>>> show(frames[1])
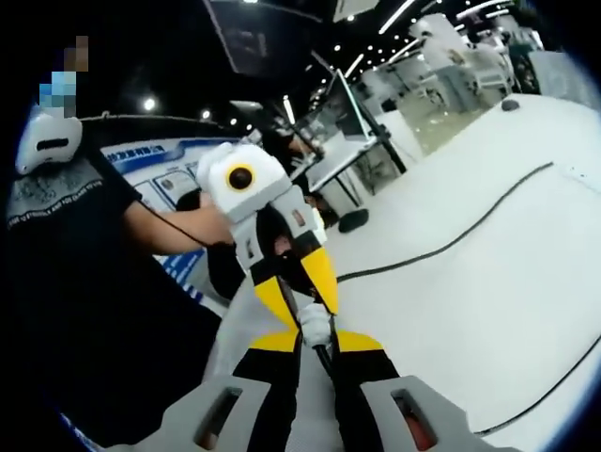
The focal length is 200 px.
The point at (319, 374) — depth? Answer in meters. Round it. Estimated at 0.3 metres.
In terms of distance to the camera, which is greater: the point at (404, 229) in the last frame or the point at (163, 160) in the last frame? The point at (163, 160) in the last frame is the farther one.
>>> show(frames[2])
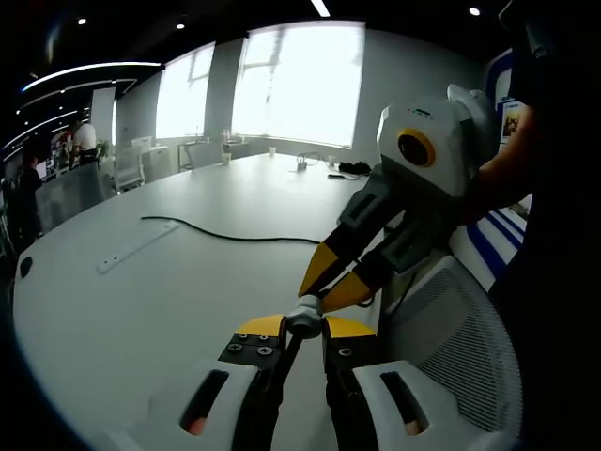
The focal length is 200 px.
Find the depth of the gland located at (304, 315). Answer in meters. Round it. I'd estimate 0.1 metres.
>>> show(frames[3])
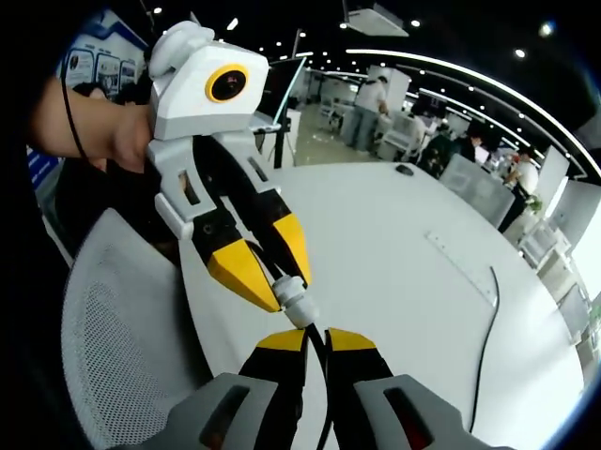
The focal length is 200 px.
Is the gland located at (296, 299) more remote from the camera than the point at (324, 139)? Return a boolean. False
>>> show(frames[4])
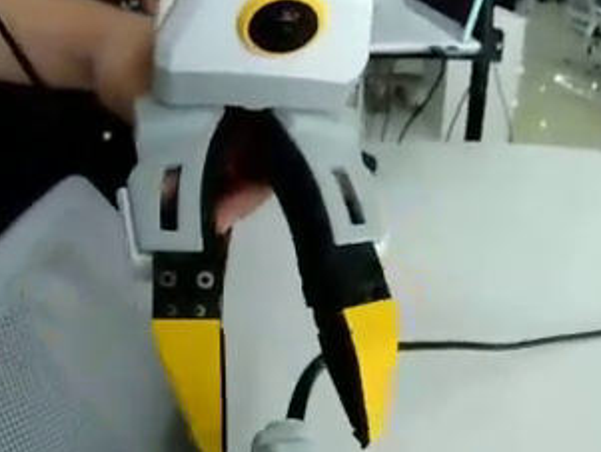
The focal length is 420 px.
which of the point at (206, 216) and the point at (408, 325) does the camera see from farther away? The point at (408, 325) sits farther back.
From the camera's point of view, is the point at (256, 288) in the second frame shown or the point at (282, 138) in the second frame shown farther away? The point at (282, 138) in the second frame shown is the more distant one.
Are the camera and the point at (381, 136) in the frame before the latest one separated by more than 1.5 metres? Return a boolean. True
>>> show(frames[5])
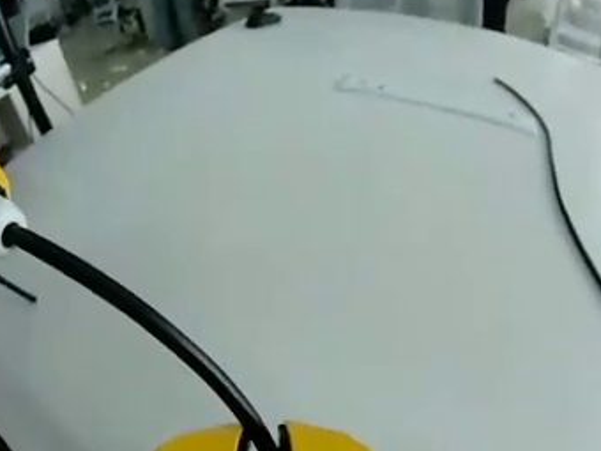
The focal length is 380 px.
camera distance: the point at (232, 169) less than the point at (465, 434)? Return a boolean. False
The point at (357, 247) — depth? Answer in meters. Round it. Roughly 0.3 metres.
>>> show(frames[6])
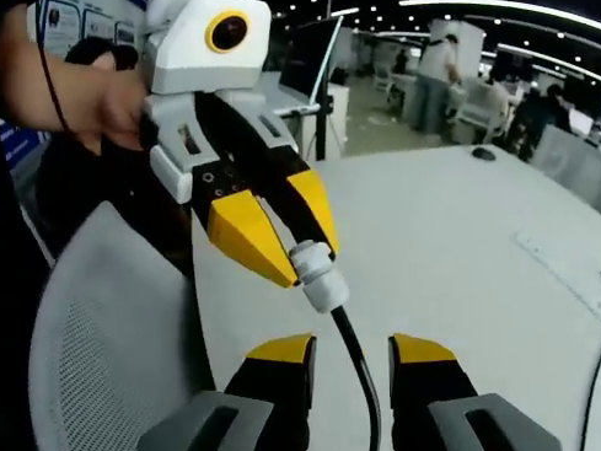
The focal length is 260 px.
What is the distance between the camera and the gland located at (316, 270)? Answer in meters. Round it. About 0.1 metres from the camera.
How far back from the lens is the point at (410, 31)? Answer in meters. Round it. Somewhere near 4.1 metres.
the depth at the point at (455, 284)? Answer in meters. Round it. The point at (455, 284) sits about 0.3 metres away.
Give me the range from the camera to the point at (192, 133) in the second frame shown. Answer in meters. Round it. Roughly 3.1 metres.
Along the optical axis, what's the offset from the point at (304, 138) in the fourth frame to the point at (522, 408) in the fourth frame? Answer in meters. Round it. The point at (522, 408) in the fourth frame is 0.1 metres farther back.
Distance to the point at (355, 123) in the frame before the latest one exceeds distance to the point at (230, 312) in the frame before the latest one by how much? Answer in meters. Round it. Just about 0.2 metres.
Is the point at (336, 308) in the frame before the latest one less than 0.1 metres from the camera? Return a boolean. False
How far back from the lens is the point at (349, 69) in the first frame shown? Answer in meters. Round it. 3.8 metres or so.
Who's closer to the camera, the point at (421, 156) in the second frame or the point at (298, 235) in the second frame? It looks like the point at (421, 156) in the second frame is nearer.
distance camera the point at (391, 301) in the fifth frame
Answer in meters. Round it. Somewhere near 0.3 metres.
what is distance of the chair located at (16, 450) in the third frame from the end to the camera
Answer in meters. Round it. Estimated at 0.2 metres.
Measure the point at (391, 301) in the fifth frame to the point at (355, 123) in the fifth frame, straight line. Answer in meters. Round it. About 0.3 metres apart.
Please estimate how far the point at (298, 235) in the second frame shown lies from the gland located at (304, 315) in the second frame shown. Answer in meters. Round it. My estimate is 0.5 metres.
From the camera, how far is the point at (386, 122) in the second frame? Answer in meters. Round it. It's 0.1 metres away.
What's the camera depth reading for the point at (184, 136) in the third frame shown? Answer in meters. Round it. Around 0.1 metres.
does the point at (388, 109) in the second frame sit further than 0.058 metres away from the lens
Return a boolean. True
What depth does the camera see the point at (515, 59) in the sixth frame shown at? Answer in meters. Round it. 1.9 metres from the camera.
